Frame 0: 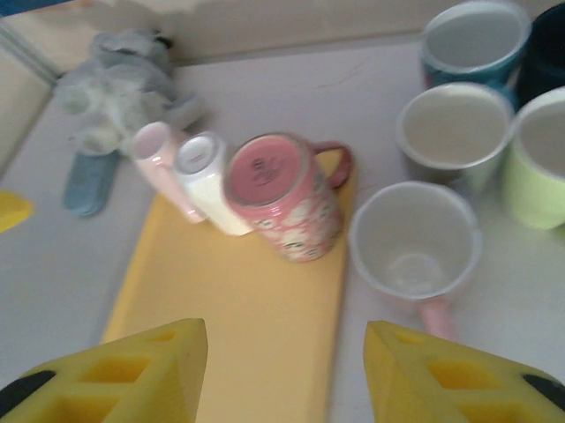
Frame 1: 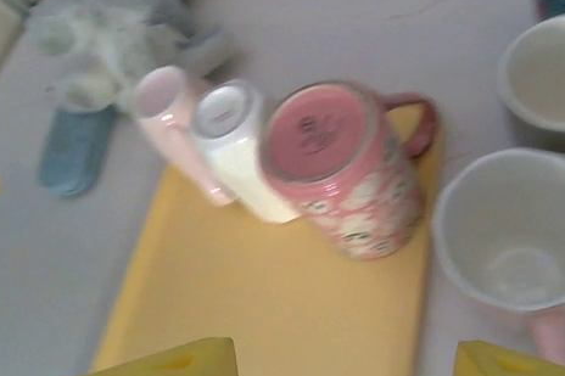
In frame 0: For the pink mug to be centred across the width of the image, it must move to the right.
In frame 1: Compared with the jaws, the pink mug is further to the left in the image.
